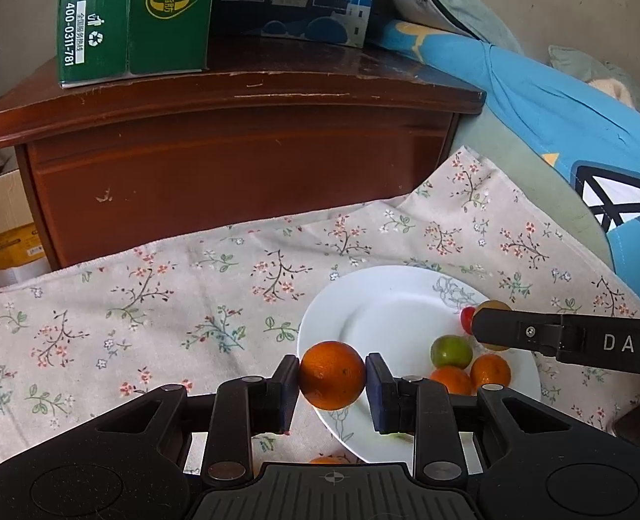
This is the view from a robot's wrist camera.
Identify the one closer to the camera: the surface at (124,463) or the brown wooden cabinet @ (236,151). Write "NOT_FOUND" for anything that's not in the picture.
surface at (124,463)
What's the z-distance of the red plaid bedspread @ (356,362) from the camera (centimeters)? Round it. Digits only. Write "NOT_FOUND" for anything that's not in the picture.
NOT_FOUND
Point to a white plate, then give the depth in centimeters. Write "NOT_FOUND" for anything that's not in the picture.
(384,309), 32 cm
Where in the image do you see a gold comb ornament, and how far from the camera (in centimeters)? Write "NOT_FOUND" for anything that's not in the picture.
NOT_FOUND
